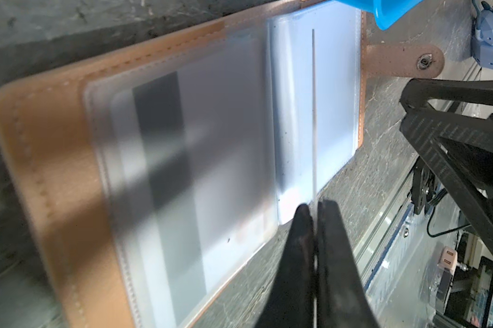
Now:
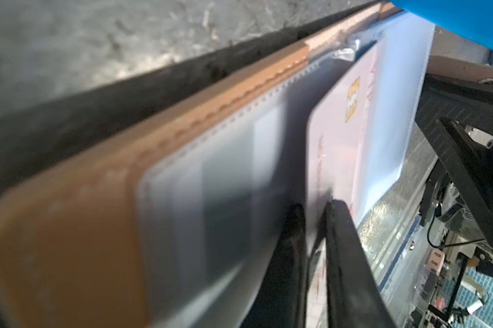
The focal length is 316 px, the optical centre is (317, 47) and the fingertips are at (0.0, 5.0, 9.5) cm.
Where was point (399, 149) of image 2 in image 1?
[349, 119]
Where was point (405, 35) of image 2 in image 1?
[331, 18]
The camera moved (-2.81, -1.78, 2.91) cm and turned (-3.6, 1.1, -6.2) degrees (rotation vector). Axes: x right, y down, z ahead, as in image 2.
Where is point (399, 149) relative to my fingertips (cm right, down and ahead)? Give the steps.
In image 1: (349, 119)
Lens distortion: small
Corrected for the turn = (349, 119) rotated by (3.6, -1.1, 6.2) degrees = (336, 101)
Disparity in x = 336 - 399 = -63 px
Pixels from centre = 336 - 317 = 19 px
Depth = (focal length * move right - pixels from centre * move ahead) / disparity = (316 * (-2.81) - 19 * 2.91) / (-63) = (-887.96 - 55.29) / (-63) = -943.25 / (-63) = 15.0 cm
Right of the camera ~ 3.9 cm
Down from the camera ~ 4.6 cm
Offset = (right, down, depth) - fingertips = (3.9, 4.6, 15.0) - (0.0, 5.0, 9.5) = (3.9, -0.4, 5.5) cm
Would the fingertips close on that exact spot? no
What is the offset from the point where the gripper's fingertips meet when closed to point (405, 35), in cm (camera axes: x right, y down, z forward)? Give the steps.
In image 1: (331, 18)
Lens distortion: small
Corrected for the turn = (331, 18) rotated by (3.6, -1.1, 6.2) degrees = (329, -1)
Disparity in x = 329 - 405 = -76 px
Pixels from centre = 329 - 317 = 12 px
Depth = (focal length * move right - pixels from centre * move ahead) / disparity = (316 * (-2.81) - 12 * 2.91) / (-76) = (-887.96 - 34.92) / (-76) = -922.88 / (-76) = 12.1 cm
Right of the camera = (x - centre x) * depth / focal length = (405 - 317) * 12.1 / 316 = 3.4 cm
Down from the camera = (y - centre y) * depth / focal length = (35 - 47) * 12.1 / 316 = -0.5 cm
Offset = (right, down, depth) - fingertips = (3.4, -0.5, 12.1) - (0.0, 5.0, 9.5) = (3.4, -5.5, 2.6) cm
Would the fingertips close on that exact spot? no
